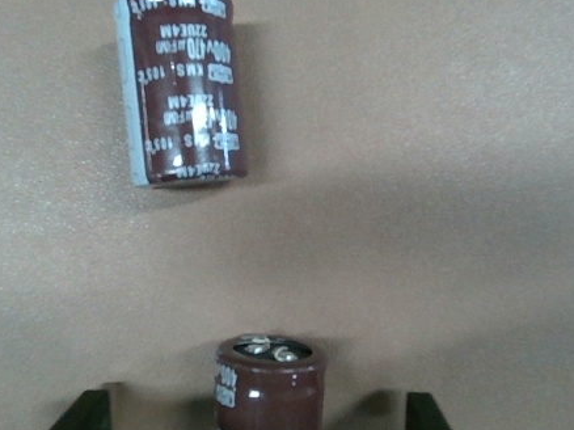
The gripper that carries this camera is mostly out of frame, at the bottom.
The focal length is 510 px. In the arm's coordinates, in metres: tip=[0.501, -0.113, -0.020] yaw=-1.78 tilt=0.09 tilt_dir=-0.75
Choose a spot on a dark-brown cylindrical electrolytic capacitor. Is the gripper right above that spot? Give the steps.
Dark-brown cylindrical electrolytic capacitor: pixel (269, 376)
Spot straight below the gripper: (257, 420)
Gap right in the image ≈ 0.004 m
Gap up in the image ≈ 0.026 m
Image right, in the arm's axes = (cos(yaw), sin(yaw)) = (cos(-1.78), sin(-1.78)) = (-0.208, -0.978)
Image up, in the arm's axes = (-sin(yaw), cos(yaw)) = (0.978, -0.208)
Move = gap right × image right + gap up × image up = 0.004 × (-0.208, -0.978) + 0.026 × (0.978, -0.208) = (0.025, -0.009) m
Goal = tip + move = (0.501, -0.113) + (0.025, -0.009) = (0.526, -0.122) m
Distance to move = √(0.025² + (-0.009)²) = 0.027 m
Lined up (within 0.02 m)? 0.027 ≥ 0.02, so no
